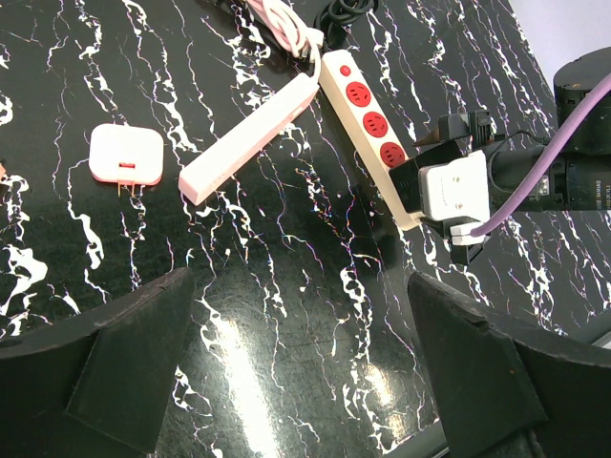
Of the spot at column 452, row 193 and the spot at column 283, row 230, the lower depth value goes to the spot at column 452, row 193.
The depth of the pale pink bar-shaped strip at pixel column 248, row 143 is 382 mm.
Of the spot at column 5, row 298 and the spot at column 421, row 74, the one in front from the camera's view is the spot at column 5, row 298.
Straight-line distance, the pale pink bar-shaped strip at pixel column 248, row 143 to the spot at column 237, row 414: 266 mm.
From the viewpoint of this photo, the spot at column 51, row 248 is 327 mm away.
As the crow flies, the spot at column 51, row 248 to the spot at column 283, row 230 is 221 mm.
